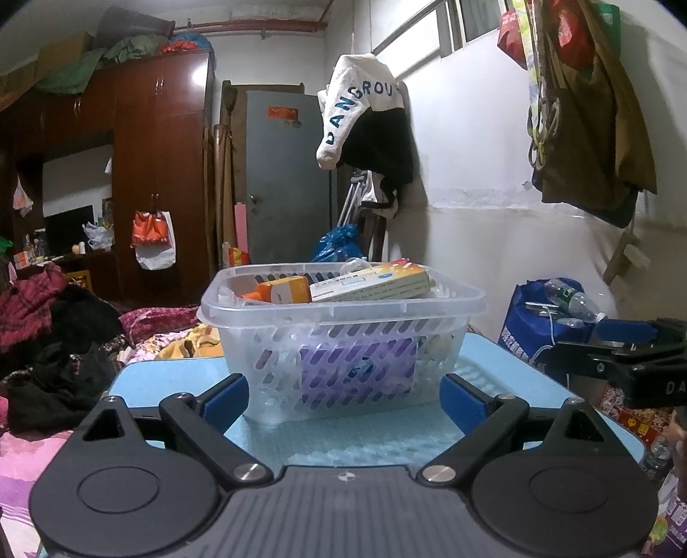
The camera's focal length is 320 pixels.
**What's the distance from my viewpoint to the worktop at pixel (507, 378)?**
39.6 centimeters

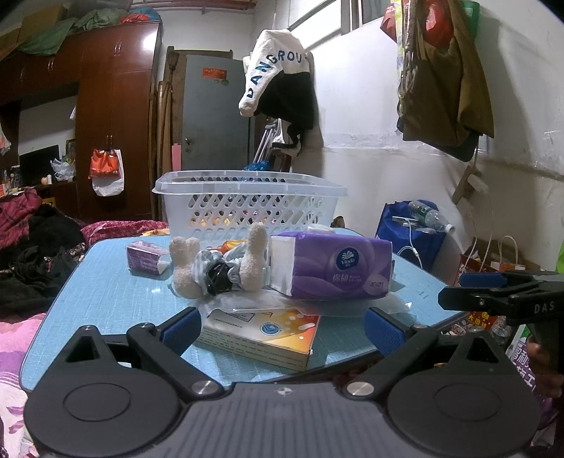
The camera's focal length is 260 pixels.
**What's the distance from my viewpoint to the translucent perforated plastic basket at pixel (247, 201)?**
35.5 centimeters

